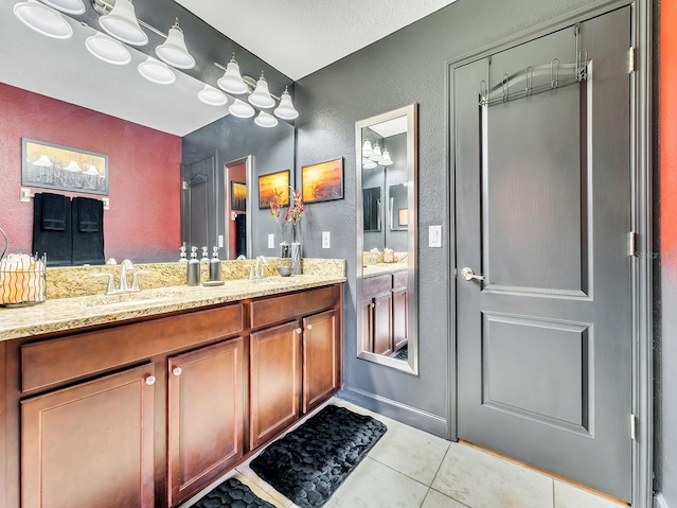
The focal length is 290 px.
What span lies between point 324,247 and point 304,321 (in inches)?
26.9

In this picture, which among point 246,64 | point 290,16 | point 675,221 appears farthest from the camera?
point 246,64

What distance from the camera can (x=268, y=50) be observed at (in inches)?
80.7

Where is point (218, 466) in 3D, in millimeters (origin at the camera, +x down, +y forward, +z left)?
(985, 1348, 557)

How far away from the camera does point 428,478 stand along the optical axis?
4.71ft

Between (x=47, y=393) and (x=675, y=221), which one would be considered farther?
(x=675, y=221)

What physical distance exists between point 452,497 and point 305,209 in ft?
6.52

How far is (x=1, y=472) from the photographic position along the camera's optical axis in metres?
0.83

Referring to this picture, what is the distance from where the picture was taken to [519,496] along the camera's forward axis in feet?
4.36

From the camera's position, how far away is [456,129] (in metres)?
1.68

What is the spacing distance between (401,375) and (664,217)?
1503 millimetres

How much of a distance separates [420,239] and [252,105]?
1.53m

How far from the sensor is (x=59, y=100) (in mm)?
1338

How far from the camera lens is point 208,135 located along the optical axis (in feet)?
6.24

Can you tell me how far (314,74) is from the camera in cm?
232

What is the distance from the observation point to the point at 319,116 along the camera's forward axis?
2299 millimetres

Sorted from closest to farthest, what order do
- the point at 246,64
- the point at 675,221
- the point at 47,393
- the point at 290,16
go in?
the point at 47,393 → the point at 675,221 → the point at 290,16 → the point at 246,64

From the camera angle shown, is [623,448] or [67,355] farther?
[623,448]

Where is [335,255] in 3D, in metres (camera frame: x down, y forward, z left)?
(0.01, 2.25, 0.03)

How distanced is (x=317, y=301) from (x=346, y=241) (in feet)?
1.70

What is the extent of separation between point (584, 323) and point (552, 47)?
134 cm

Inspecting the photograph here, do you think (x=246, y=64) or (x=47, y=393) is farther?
(x=246, y=64)

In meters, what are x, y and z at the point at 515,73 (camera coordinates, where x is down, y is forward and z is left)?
(-0.93, 1.50, -0.91)
